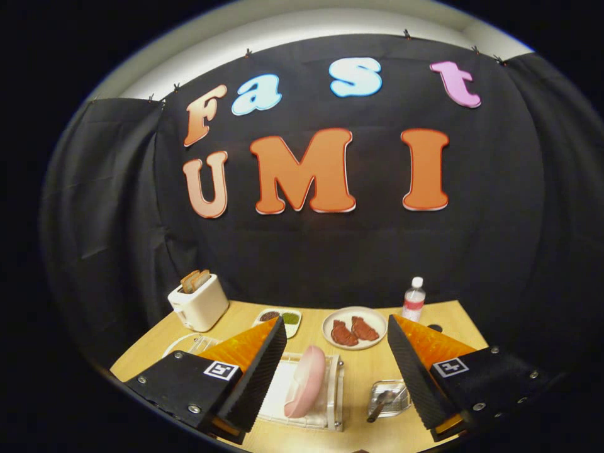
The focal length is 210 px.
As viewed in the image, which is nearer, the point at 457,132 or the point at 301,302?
the point at 457,132

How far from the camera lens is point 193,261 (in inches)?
36.49

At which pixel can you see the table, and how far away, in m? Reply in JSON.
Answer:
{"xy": [360, 377], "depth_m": 0.333}

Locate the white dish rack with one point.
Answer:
(329,402)

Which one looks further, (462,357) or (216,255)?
(216,255)

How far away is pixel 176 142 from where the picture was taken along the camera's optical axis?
78.0 cm

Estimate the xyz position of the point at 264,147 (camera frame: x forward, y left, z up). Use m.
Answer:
(0.643, 0.134, 0.303)

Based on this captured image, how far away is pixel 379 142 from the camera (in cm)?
53.2

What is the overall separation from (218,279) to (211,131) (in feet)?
2.152

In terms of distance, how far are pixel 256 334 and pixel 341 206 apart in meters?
0.546

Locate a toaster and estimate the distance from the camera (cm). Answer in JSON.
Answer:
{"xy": [199, 303], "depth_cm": 52.6}

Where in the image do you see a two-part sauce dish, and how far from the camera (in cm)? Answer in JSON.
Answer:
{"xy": [293, 319], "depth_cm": 58.6}

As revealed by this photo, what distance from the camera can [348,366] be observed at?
376mm

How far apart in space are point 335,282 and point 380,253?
20.1cm

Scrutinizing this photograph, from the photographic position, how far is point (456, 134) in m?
0.446

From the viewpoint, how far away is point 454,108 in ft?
1.371

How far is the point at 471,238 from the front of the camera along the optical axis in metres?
0.513

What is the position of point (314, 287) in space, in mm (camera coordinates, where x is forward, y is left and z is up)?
(727, -42, -255)

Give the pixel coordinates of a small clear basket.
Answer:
(389, 397)

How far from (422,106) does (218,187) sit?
0.790m

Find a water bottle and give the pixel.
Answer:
(413, 299)

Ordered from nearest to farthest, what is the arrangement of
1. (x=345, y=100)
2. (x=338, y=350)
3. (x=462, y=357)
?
1. (x=462, y=357)
2. (x=338, y=350)
3. (x=345, y=100)

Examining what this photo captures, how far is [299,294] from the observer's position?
75.8cm
